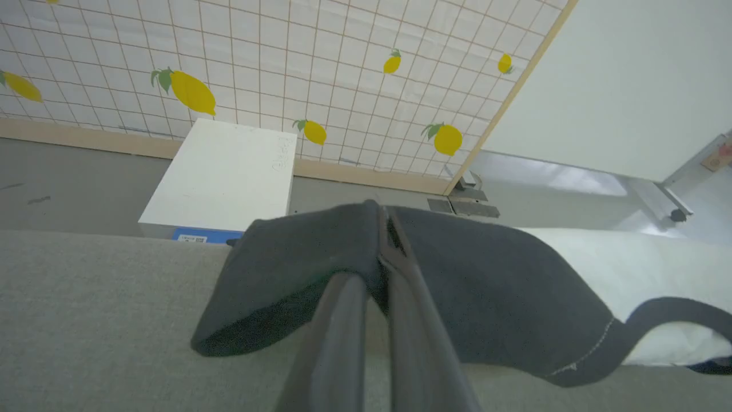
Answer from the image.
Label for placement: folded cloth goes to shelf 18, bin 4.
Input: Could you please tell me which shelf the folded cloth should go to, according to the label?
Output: The folded cloth should go to shelf 18.
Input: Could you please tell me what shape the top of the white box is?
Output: The top of the white box is rectangular.
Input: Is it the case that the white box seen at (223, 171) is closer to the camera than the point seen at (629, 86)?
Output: yes
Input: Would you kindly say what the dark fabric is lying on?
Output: The dark fabric is lying on a grey surface, with its right side over something white.
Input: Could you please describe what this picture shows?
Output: A gripper reaches over a grey surface towards a piece of dark fabric, with a white box and a grid panel decorated with lemons behind it.
